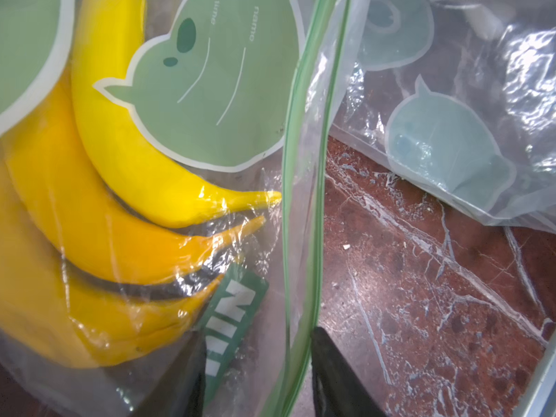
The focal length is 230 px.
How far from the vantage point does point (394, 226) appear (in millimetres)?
178

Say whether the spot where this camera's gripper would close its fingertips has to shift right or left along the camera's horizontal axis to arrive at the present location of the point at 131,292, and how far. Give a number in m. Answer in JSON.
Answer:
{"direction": "left", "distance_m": 0.057}

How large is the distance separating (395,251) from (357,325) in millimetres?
56

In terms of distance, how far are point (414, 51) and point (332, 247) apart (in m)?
0.193

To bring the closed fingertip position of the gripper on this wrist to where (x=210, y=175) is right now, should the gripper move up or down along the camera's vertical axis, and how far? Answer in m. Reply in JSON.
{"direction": "up", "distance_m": 0.065}

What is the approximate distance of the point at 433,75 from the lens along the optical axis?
0.224m

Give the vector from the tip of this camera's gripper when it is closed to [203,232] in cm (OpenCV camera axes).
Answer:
(-2.9, -3.9, 1.8)

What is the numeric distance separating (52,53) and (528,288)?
0.315 meters

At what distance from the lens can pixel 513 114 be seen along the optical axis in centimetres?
23.6

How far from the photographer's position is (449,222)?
0.190m

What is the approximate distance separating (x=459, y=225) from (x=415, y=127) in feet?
0.265

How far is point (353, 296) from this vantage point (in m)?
0.158

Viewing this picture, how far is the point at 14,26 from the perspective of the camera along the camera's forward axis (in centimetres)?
7.3

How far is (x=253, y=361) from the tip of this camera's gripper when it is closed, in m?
0.050

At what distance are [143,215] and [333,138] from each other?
0.142m

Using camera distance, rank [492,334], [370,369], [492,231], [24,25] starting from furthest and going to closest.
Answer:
[492,231]
[492,334]
[370,369]
[24,25]

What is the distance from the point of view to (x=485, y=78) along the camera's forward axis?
0.785 feet

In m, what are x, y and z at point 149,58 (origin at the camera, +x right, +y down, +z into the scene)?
(-0.056, -0.061, 0.096)

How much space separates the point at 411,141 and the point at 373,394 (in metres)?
0.173

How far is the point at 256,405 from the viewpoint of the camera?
12.9cm

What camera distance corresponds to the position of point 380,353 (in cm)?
15.4

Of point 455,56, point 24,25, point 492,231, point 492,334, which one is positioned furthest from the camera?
point 455,56

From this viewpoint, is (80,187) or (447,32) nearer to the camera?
(80,187)

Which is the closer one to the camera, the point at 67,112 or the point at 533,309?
the point at 67,112

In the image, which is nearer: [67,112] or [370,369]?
[67,112]

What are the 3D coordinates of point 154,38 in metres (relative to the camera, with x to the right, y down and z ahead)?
(-0.054, -0.069, 0.096)

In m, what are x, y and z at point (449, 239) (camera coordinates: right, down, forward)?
(0.127, 0.022, 0.186)
